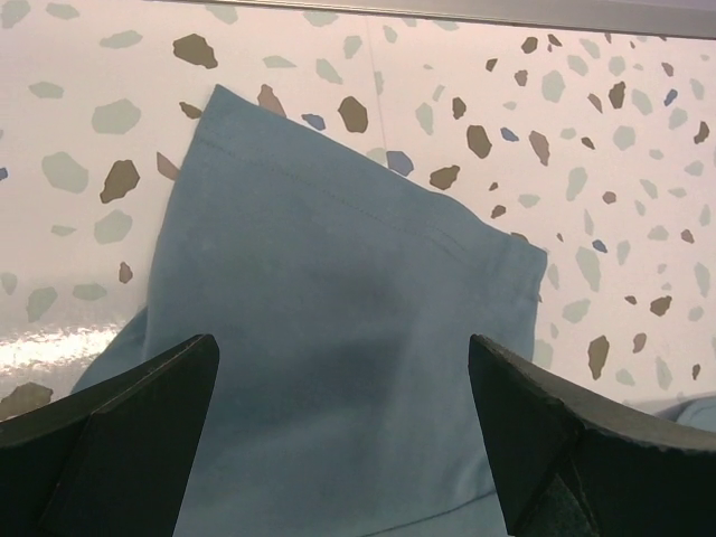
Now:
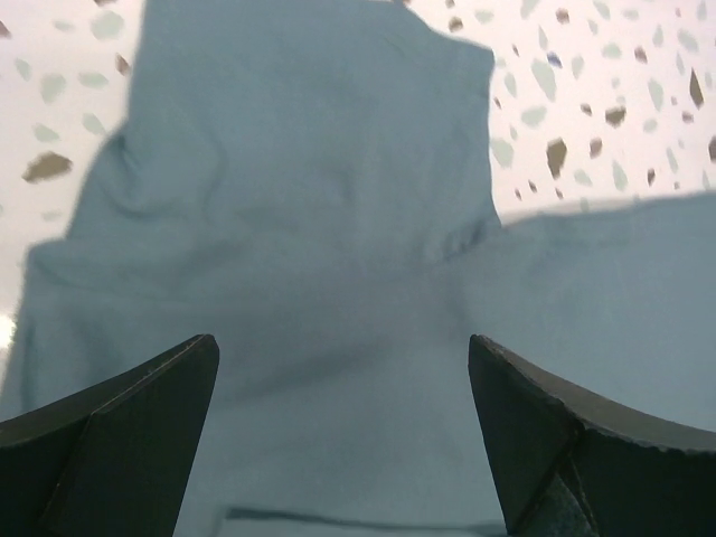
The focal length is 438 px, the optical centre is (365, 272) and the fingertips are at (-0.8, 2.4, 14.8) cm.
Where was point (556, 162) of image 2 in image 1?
[598, 362]
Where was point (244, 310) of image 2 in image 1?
out of view
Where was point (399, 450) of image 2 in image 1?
out of view
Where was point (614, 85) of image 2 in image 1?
[660, 271]
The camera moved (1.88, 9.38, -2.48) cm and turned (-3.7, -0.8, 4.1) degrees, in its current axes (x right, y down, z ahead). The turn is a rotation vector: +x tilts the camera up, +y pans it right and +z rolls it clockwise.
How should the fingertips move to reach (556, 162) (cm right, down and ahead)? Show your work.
In image 1: (598, 362)
Lens distortion: small
Without the rotation = (598, 362) rotated by (3.7, 0.8, -4.1) degrees = (608, 316)
Disparity in y = 316 − 162 = 154 px
Pixels from centre = 316 − 272 = 44 px
Depth = (focal length × move down − pixels from centre × move ahead) ÷ disparity = (438 × 9.38 − 44 × (-2.48)) ÷ 154 = (4108.44 − (-109.12)) ÷ 154 = 4217.56 ÷ 154 = 27.4 cm
Right of the camera ≈ 12.1 cm
Down from the camera ≈ -6.9 cm
From the fingertips = (right, down, depth) − fingertips = (12.1, -6.9, 27.4) − (-0.8, 2.4, 14.8) = (12.9, -9.3, 12.6) cm
Between the fingers? no
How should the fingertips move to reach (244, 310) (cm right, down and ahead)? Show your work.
In image 1: out of view, so can't triangulate
Estimated depth ≈ 21.2 cm
Right of the camera = (x − centre x) × depth ÷ focal length = (244 − 365) × 21.2 ÷ 438 = -5.9 cm
Down from the camera = (y − centre y) × depth ÷ focal length = (310 − 272) × 21.2 ÷ 438 = 1.8 cm
From the fingertips = (right, down, depth) − fingertips = (-5.9, 1.8, 21.2) − (-0.8, 2.4, 14.8) = (-5.1, -0.6, 6.4) cm
Between the fingers? no
